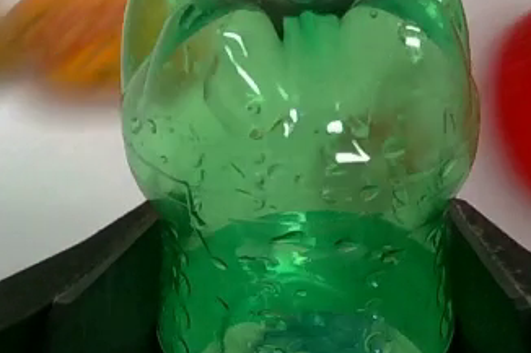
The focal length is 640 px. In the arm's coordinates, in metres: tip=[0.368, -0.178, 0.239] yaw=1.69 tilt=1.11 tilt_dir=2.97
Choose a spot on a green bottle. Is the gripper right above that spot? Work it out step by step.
Green bottle: at (302, 217)
Going straight down, the gripper lands at: (309, 211)
Error right in the image ≈ -0.021 m
Error up in the image ≈ -0.002 m
Image right, in the arm's axes = (cos(yaw), sin(yaw)) = (cos(1.69), sin(1.69)) = (-0.119, 0.993)
Image up, in the arm's axes = (-sin(yaw), cos(yaw)) = (-0.993, -0.119)
Move = error right × image right + error up × image up = -0.021 × (-0.119, 0.993) + (-0.002) × (-0.993, -0.119) = (0.004, -0.021) m
New position = tip + move = (0.368, -0.178) + (0.004, -0.021) = (0.372, -0.199) m
Length of the move = √(0.004² + (-0.021)²) = 0.021 m
Lined up (within 0.02 m)? 0.021 ≥ 0.02, so no
